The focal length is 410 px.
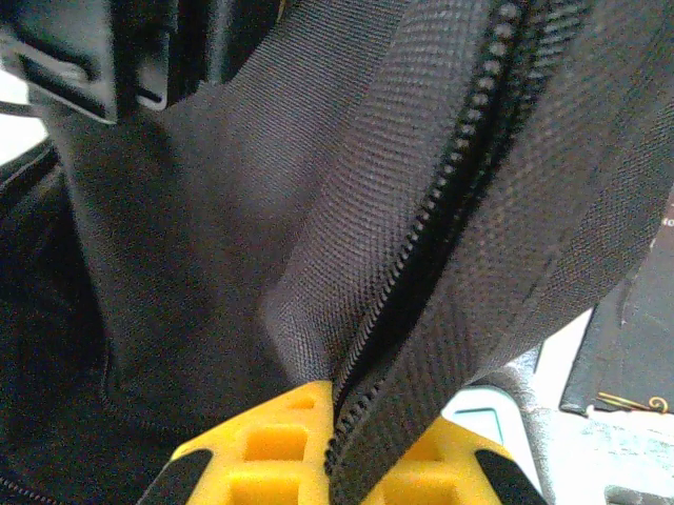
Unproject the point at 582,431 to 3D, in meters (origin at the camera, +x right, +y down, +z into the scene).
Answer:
(0.094, 0.071, 0.158)

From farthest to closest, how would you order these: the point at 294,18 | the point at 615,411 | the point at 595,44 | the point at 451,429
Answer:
the point at 615,411
the point at 294,18
the point at 451,429
the point at 595,44

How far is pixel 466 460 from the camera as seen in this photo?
0.061 metres

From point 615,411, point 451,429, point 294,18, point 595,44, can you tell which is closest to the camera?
point 595,44

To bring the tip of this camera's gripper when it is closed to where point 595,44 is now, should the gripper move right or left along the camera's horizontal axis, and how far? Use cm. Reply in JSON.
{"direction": "right", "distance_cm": 3.0}

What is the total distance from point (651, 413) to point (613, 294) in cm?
4.5

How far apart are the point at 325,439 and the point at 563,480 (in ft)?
0.475

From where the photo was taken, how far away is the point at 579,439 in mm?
159

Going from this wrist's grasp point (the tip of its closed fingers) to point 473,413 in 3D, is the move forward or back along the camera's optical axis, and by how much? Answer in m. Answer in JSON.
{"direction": "forward", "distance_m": 0.071}

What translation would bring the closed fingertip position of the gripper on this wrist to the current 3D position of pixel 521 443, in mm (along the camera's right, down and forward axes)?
(69, 40, 64)

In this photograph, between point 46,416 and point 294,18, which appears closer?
point 294,18

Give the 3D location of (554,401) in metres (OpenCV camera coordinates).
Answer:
(0.085, 0.061, 0.162)

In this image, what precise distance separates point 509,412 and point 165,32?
0.559ft

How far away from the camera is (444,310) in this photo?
2.16 inches

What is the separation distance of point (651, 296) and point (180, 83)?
170 millimetres

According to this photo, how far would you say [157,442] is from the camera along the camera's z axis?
0.171 meters

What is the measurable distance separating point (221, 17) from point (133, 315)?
0.409 feet

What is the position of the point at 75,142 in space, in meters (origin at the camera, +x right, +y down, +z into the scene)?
(-0.108, -0.043, 0.166)

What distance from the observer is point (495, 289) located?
5.4 centimetres

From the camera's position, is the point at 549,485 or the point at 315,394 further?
the point at 549,485

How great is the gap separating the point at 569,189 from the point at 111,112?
10.2cm

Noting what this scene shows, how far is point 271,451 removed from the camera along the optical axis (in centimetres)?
7.1

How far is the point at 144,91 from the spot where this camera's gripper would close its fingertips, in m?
0.089

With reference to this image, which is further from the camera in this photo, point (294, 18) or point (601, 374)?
point (601, 374)

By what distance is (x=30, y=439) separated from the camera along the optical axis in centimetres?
15.9

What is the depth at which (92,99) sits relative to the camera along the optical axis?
10.0 centimetres

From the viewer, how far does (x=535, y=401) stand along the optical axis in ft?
0.543
